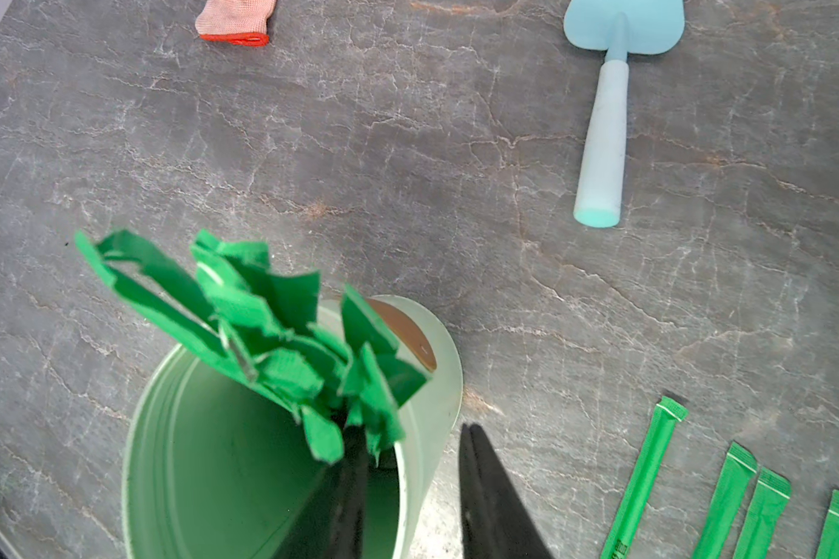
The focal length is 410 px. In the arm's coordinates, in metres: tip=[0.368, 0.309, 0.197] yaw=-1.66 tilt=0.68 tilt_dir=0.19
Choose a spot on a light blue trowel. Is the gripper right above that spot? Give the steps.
Light blue trowel: pixel (625, 11)
Going straight down, the gripper lands at: (469, 356)
Gap right in the picture ≈ 0.108 m
Gap up in the picture ≈ 0.211 m
Picture right, in the arm's axes = (cos(yaw), sin(yaw)) = (cos(-1.66), sin(-1.66)) = (-0.089, -0.996)
Picture up, in the arm's axes = (-sin(yaw), cos(yaw)) = (0.996, -0.089)
Move = gap right · picture right + gap up · picture up = 0.108 · (-0.089, -0.996) + 0.211 · (0.996, -0.089) = (0.201, -0.126) m
New position = tip + move = (0.368, 0.309) + (0.201, -0.126) = (0.569, 0.183) m
Distance to move = √(0.201² + (-0.126)²) = 0.237 m
Lined up (within 0.02 m)? 0.237 ≥ 0.02, so no
